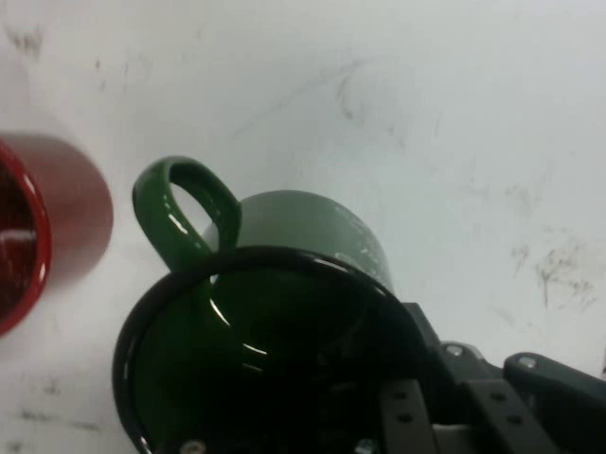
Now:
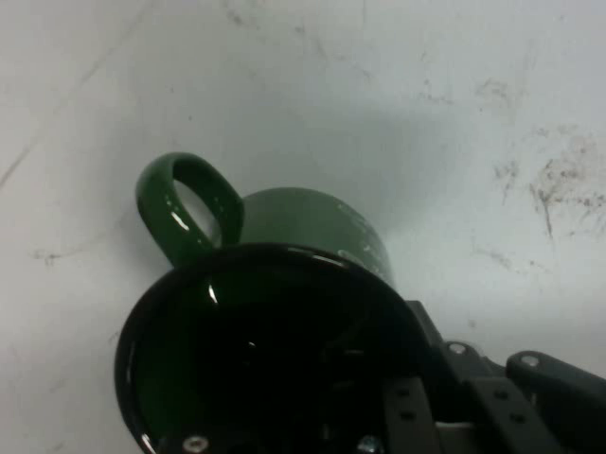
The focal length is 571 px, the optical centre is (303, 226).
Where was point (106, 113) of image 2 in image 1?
[244, 160]
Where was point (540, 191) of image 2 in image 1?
[542, 271]
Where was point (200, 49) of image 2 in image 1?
[320, 130]
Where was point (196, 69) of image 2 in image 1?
[314, 142]
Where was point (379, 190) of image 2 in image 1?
[426, 249]
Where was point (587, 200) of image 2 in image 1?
[576, 284]
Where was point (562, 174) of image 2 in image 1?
[560, 261]
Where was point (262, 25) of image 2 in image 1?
[366, 121]
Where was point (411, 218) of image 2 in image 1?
[446, 274]
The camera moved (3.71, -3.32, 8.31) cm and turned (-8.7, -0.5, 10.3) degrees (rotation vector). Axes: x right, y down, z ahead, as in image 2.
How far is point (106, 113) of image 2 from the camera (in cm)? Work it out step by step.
Same point in image 1: (244, 160)
Lens distortion: small
Corrected for the turn = (244, 160) rotated by (8.7, 0.5, -10.3) degrees = (228, 82)
Disparity in x = 228 − 106 = 122 px
Pixels from centre = 228 − 303 = -75 px
Depth = (focal length × move right − pixels from centre × move ahead) ÷ disparity = (571 × 3.71 − (-75) × 8.31) ÷ 122 = (2118.41 − (-623.25)) ÷ 122 = 2741.66 ÷ 122 = 22.5 cm
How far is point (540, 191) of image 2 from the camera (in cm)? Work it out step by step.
Same point in image 1: (542, 271)
Lens distortion: small
Corrected for the turn = (542, 271) rotated by (8.7, 0.5, -10.3) degrees = (546, 140)
Disparity in y = 140 − 191 = -51 px
Pixels from centre = 140 − 226 = -86 px
Depth = (focal length × move down − pixels from centre × move ahead) ÷ disparity = (571 × (-3.32) − (-86) × 8.31) ÷ (-51) = (-1895.72 − (-714.66)) ÷ (-51) = -1181.06 ÷ (-51) = 23.2 cm
